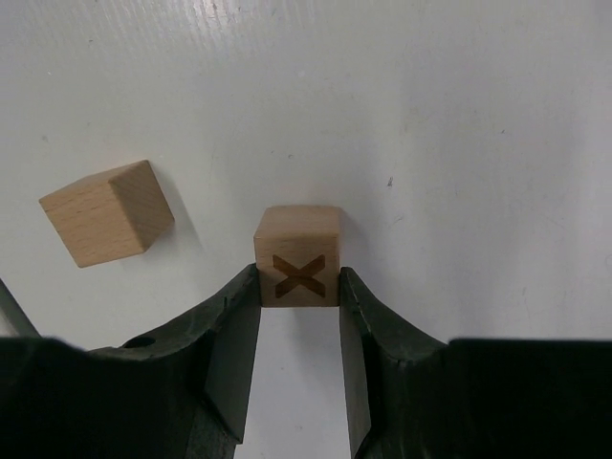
From the camera, how far is point <349, 149> (cm)? -> 15 cm
Along the viewing direction, how far away is point <8, 237> (cm)? -> 18 cm
How far away does point <417, 148> sit from the point where this was shot (cm)? -> 15 cm
